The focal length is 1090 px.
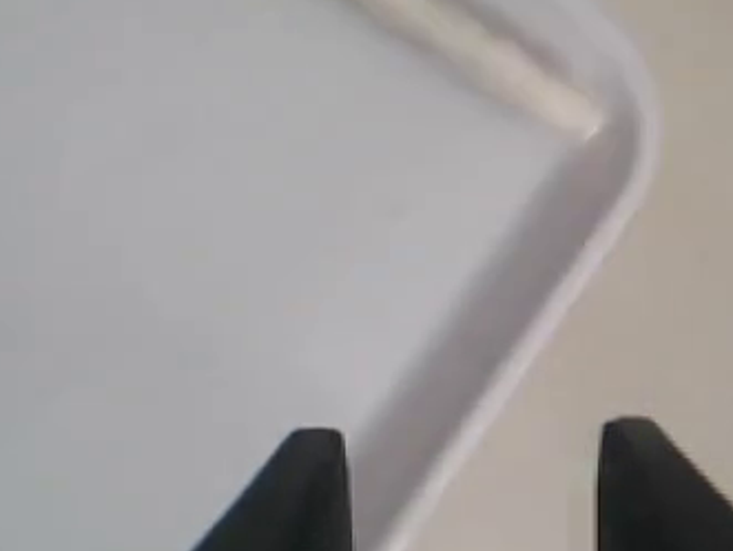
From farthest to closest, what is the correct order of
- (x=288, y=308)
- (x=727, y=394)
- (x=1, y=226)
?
(x=727, y=394) > (x=288, y=308) > (x=1, y=226)

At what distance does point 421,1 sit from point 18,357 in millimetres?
111

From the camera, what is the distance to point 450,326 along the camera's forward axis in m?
0.247

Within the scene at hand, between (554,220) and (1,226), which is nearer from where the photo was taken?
(1,226)

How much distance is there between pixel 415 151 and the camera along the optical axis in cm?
24.3

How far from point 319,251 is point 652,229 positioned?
0.303 ft

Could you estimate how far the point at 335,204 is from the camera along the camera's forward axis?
9.28 inches

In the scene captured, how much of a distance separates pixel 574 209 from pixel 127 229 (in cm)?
10.7

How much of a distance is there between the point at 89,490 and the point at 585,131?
13.7cm

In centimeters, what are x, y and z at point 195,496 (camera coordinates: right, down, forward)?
(-3.4, 4.4, 22.7)

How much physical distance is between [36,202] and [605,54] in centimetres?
13.7

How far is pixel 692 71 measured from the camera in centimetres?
27.8

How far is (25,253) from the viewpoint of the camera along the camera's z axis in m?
0.210

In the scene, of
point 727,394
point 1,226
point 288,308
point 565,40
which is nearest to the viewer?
point 1,226

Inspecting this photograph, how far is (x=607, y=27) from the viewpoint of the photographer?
0.858 ft

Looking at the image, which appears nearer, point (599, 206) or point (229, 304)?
point (229, 304)

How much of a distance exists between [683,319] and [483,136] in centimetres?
7.8

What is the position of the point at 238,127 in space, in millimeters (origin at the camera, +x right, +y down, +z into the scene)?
(-26, -30, 225)

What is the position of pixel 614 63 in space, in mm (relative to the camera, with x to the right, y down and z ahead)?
(61, -53, 263)

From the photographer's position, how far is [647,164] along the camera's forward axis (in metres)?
0.272

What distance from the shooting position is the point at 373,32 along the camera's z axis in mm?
235

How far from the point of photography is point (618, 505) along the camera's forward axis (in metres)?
0.104

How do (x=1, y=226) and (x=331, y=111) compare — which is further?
(x=331, y=111)
